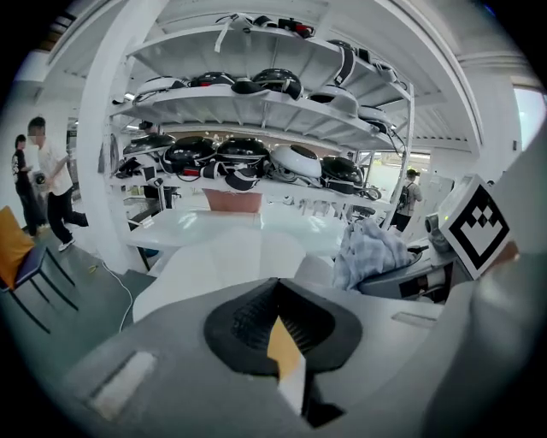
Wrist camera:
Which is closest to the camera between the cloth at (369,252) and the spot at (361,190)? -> the cloth at (369,252)
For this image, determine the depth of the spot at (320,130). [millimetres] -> Looks like 816 mm.
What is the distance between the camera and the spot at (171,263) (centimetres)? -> It's roughly 40.2 cm from the lens.
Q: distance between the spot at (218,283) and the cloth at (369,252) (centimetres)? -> I get 55.1 cm.
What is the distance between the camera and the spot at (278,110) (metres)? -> About 0.612 m.
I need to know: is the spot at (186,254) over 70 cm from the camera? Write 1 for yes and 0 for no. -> 0
